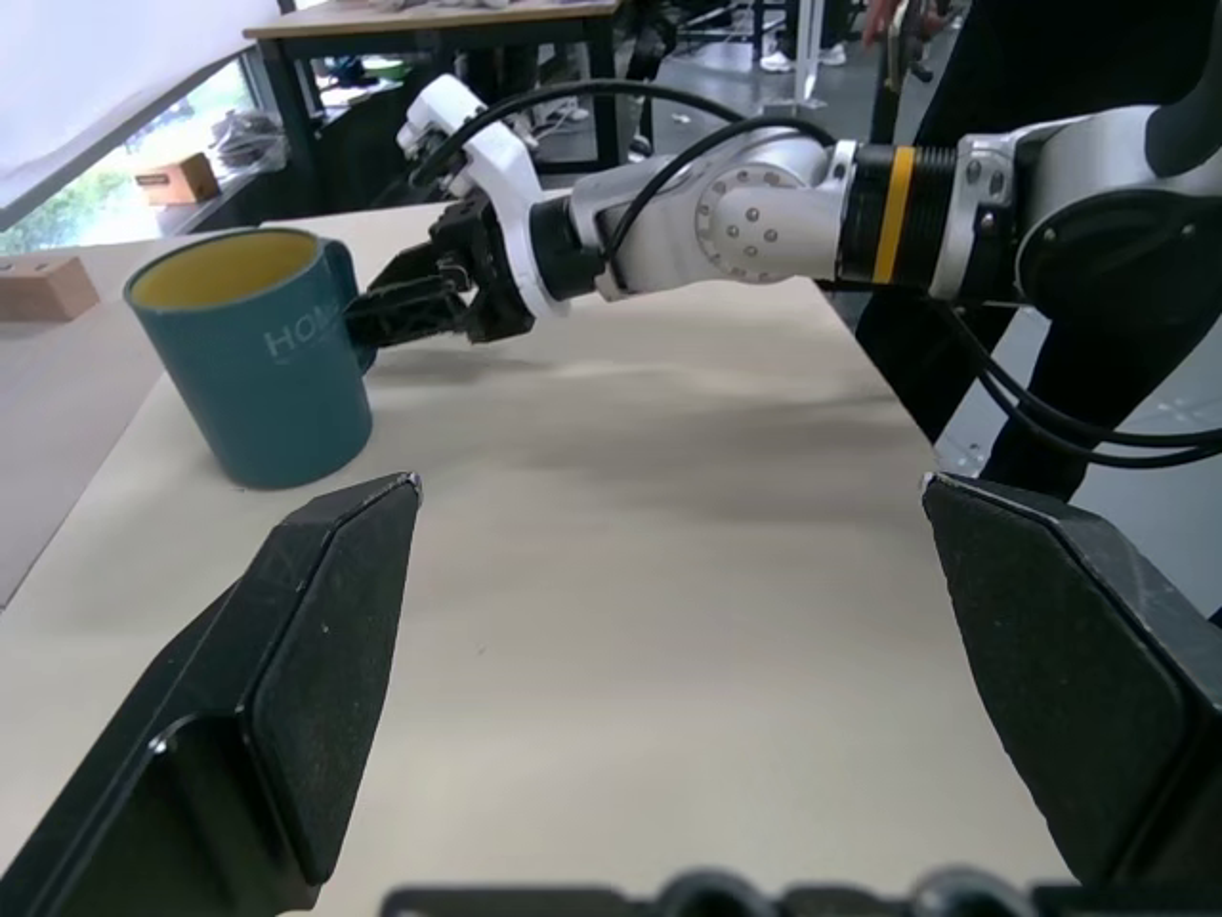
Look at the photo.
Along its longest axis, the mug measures 114 millimetres.
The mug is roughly 78 millimetres across.
